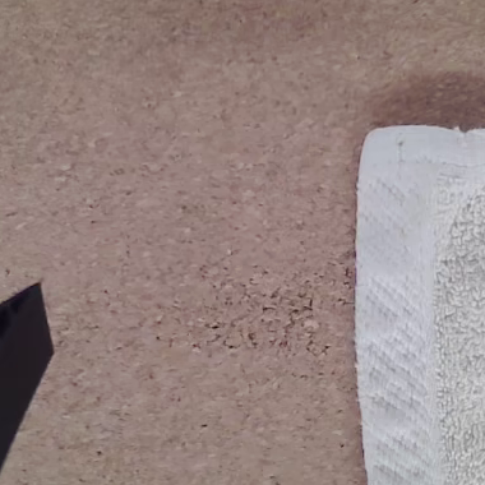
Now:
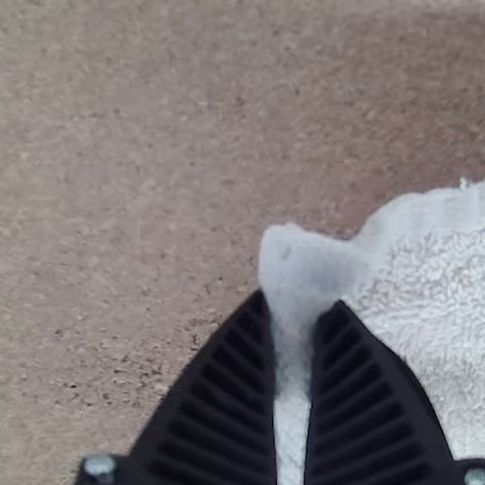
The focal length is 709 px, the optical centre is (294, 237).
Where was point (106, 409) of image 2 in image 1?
[250, 350]
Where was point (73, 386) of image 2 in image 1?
[215, 326]
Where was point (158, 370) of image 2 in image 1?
[309, 306]
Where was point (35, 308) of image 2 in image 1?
[179, 244]
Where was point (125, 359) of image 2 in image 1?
[275, 294]
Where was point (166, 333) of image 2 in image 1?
[319, 267]
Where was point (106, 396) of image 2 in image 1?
[252, 336]
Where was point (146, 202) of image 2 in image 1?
[302, 137]
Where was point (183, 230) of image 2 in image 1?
[337, 164]
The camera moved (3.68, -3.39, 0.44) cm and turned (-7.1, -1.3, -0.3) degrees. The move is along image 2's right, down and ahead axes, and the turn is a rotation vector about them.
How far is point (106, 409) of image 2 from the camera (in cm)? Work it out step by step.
Same point in image 1: (250, 350)
Lens distortion: too large to triangulate
Estimated depth ≈ 15.4 cm
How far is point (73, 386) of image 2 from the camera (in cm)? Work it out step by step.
Same point in image 1: (215, 326)
Lens distortion: too large to triangulate
Estimated depth ≈ 15.3 cm
